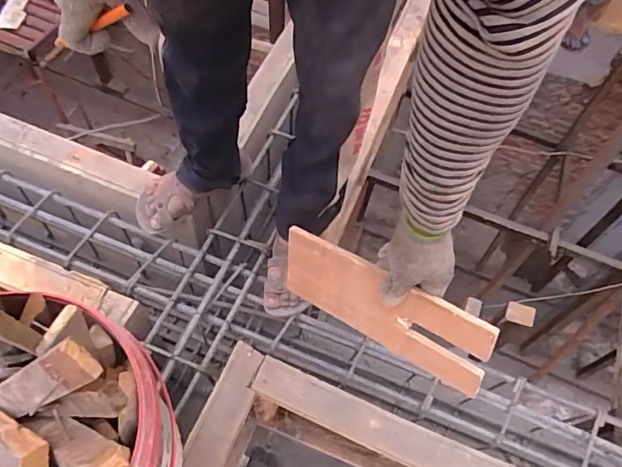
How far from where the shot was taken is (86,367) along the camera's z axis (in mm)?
391

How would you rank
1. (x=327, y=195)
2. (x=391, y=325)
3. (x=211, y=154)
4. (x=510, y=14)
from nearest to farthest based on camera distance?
1. (x=510, y=14)
2. (x=391, y=325)
3. (x=327, y=195)
4. (x=211, y=154)

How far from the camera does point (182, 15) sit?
671 millimetres

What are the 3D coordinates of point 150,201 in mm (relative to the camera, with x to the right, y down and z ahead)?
(-326, -65, 1017)

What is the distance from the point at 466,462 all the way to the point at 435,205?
0.560 metres

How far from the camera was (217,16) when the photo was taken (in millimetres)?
729

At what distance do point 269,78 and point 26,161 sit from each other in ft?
1.968

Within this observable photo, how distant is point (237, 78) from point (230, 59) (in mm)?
49

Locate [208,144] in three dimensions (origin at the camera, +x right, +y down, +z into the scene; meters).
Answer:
(-0.193, -0.167, 0.945)

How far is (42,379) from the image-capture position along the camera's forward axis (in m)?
0.435

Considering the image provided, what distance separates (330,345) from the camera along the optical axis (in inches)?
52.16

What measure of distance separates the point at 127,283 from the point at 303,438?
545 millimetres

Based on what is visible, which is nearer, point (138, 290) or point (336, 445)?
point (138, 290)

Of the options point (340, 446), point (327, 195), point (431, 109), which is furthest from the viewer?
point (340, 446)

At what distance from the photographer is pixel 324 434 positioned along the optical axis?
3.891ft

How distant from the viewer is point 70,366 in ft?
1.317

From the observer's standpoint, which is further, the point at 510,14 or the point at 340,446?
the point at 340,446

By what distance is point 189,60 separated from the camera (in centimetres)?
77.9

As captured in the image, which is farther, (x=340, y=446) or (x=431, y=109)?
(x=340, y=446)

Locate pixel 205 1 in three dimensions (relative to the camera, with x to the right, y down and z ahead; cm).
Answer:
(-14.5, -31.8, 68.6)

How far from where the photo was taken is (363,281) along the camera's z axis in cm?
65.4

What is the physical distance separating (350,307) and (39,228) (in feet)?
3.297

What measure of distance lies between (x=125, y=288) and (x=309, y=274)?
0.479 m
